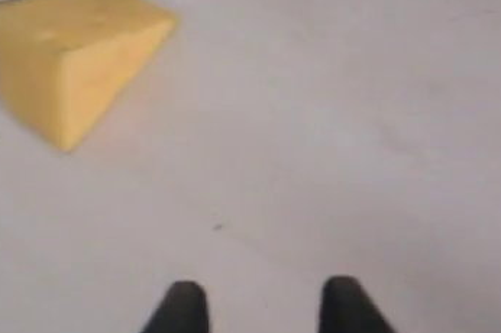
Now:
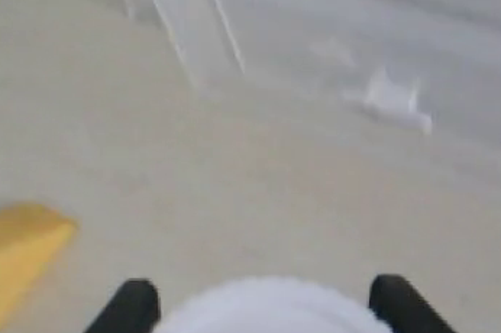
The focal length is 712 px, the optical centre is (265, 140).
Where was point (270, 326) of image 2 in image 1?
moved
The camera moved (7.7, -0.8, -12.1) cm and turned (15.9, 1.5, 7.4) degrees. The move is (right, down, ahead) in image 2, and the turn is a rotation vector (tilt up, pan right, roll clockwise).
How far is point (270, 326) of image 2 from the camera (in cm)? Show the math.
In image 1: it moved, so can't triangulate
Estimated depth ≈ 8.7 cm
